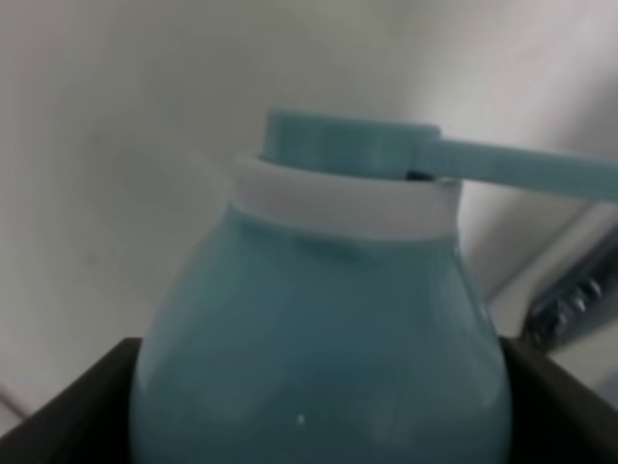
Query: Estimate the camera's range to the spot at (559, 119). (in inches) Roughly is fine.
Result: 7 inches
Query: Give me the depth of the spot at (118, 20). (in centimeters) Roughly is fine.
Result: 18 centimeters
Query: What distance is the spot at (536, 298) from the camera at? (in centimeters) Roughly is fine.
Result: 19 centimeters
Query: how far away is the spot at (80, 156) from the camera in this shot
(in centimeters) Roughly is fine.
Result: 20 centimeters
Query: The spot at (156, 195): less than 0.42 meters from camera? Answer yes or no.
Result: yes
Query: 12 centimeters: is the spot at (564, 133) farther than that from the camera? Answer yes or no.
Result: yes
